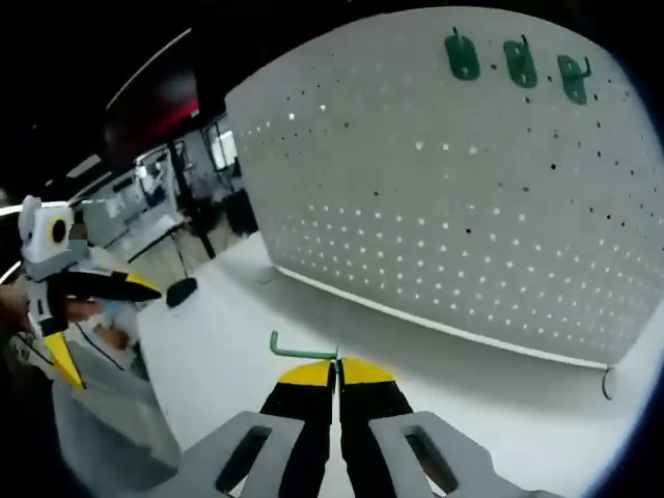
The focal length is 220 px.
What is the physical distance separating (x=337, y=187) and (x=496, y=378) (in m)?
0.31

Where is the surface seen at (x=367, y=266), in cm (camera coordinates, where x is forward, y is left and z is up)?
(29.7, -4.3, -1.3)

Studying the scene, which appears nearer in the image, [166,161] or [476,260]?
[476,260]

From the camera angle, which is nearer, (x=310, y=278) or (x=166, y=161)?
(x=310, y=278)

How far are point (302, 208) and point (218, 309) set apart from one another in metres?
0.26

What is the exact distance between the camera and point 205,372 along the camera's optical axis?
0.845 ft

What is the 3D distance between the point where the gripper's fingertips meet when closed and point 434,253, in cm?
14.8

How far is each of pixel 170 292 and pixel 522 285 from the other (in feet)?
2.10

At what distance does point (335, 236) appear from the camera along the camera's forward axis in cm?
30.4

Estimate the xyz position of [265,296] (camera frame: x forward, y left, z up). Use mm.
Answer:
(399, 135, -75)

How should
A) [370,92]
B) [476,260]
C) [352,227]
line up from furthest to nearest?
[352,227] → [476,260] → [370,92]

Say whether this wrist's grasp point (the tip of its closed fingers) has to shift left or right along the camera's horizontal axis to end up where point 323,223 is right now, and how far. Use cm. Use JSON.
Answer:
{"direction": "left", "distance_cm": 2.9}

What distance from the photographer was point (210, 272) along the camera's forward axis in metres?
0.51

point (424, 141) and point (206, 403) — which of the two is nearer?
point (424, 141)

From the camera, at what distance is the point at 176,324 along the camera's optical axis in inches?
13.93

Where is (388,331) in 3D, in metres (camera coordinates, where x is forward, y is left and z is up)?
(0.289, -0.073, -0.105)

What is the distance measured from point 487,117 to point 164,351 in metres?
0.56

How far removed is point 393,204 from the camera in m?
0.22

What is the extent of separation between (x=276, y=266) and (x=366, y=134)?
1.166 ft

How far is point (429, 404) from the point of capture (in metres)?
0.19

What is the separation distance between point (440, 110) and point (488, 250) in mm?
140

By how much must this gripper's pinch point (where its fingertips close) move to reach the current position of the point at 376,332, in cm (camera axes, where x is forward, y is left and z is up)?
(16.5, -4.5, -5.1)

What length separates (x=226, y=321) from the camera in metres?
0.35

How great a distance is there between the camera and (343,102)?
187mm

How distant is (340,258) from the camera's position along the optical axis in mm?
322

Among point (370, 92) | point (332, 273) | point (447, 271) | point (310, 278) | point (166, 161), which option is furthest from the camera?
point (166, 161)

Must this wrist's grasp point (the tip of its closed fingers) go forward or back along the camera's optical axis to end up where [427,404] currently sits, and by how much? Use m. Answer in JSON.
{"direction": "forward", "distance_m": 0.061}
